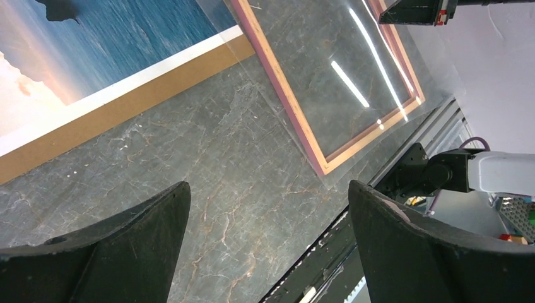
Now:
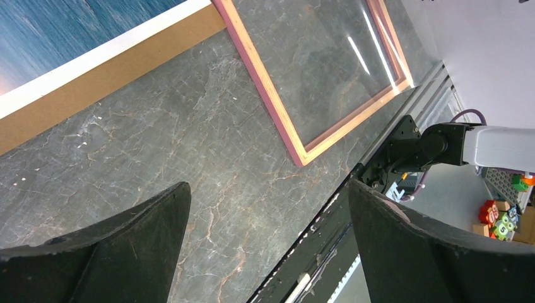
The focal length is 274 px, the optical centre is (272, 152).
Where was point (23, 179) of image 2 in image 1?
[75, 172]
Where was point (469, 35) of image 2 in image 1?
[477, 71]
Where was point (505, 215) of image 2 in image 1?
hidden
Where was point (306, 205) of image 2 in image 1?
[315, 220]
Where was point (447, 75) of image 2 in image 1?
[458, 108]
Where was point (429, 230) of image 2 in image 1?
on the gripper
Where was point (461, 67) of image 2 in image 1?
[473, 100]
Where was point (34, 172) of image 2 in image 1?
[84, 167]
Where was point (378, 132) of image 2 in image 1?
[387, 157]
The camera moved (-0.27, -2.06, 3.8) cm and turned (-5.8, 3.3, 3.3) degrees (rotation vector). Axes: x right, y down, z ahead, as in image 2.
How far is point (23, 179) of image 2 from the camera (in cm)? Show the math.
Match in image 1: (75, 172)
Lens distortion: small
With the camera's turn undone = (75, 172) rotated by (5.8, -3.3, -3.3) degrees = (52, 157)
Parallax in x = 52 − 23 = 29 px
Pixels from centre = 52 − 272 = -220 px
Depth = (focal length × move right − pixels from centre × move ahead) ÷ parallax = (274 × (-0.27) − (-220) × 3.8) ÷ 29 = (-73.98 − (-836)) ÷ 29 = 762.02 ÷ 29 = 26.3 cm
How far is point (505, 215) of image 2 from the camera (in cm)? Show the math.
Match in image 1: hidden, so can't triangulate
Depth ≈ 72.2 cm
